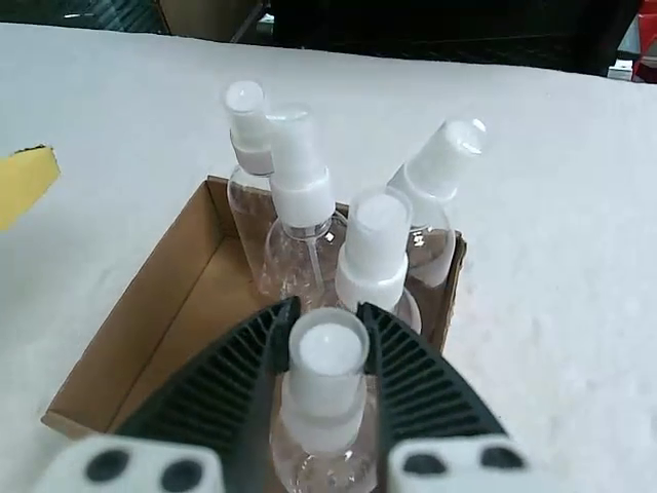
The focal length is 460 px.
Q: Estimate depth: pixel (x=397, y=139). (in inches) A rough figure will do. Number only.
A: 15
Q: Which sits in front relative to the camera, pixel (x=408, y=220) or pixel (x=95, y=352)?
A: pixel (x=408, y=220)
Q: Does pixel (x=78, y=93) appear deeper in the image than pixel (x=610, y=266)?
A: Yep
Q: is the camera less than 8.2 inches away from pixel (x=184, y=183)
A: Nope
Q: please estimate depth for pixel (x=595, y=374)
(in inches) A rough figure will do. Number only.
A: 10
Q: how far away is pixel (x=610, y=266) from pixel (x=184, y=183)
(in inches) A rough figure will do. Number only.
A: 12
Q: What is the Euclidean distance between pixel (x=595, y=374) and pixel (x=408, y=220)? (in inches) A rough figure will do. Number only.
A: 7
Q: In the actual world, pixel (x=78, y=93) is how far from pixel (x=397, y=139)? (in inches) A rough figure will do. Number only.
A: 13
